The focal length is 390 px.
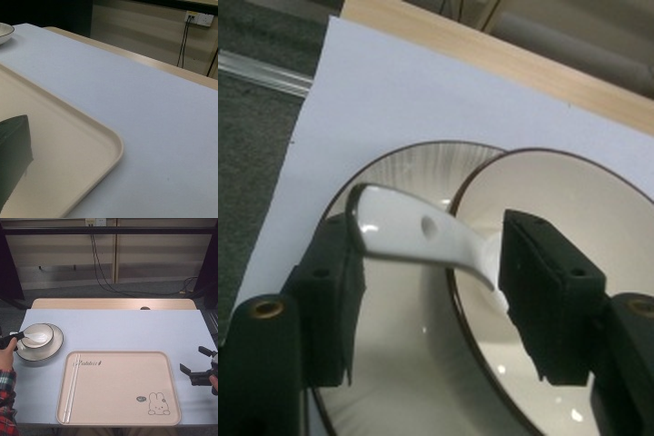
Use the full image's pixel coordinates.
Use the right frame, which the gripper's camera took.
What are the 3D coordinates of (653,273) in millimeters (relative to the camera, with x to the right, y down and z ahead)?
(90, 23, 174)

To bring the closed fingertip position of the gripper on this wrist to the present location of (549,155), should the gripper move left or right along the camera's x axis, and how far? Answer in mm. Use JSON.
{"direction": "right", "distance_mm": 45}

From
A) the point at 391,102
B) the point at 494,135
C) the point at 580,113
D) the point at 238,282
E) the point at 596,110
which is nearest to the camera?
the point at 391,102

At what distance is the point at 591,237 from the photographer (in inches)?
7.21

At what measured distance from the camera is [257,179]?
94.1 centimetres

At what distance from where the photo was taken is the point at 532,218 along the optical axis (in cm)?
9.7

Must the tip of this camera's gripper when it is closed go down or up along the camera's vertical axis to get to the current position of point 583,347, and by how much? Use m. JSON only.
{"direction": "down", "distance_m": 0.018}

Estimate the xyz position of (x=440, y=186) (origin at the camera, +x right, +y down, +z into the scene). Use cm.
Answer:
(0.2, -1.6, 20.4)

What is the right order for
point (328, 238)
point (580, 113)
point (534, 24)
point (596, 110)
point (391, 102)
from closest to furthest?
point (328, 238) < point (391, 102) < point (580, 113) < point (596, 110) < point (534, 24)

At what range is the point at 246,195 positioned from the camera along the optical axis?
0.905 m

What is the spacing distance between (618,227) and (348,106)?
159 millimetres

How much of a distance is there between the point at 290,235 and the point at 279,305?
0.118 m

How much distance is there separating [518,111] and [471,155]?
0.106m

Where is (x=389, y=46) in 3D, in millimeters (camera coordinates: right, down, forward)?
(-33, -121, 274)

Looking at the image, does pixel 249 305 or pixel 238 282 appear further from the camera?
pixel 238 282

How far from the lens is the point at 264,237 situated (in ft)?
0.562

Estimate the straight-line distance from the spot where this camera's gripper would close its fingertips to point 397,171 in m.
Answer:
0.082

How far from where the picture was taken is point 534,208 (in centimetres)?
16.8

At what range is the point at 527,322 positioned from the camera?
0.287ft

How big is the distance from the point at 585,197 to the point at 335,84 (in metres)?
0.160

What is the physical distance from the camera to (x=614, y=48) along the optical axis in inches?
60.43

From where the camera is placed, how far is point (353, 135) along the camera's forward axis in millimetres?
223

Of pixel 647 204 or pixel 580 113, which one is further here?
pixel 580 113

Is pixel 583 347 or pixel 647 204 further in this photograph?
pixel 647 204

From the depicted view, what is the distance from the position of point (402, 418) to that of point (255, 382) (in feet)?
0.356

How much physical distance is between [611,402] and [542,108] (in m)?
0.270

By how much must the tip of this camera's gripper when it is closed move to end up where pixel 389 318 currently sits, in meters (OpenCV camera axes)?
(-0.018, 0.036, 0.053)
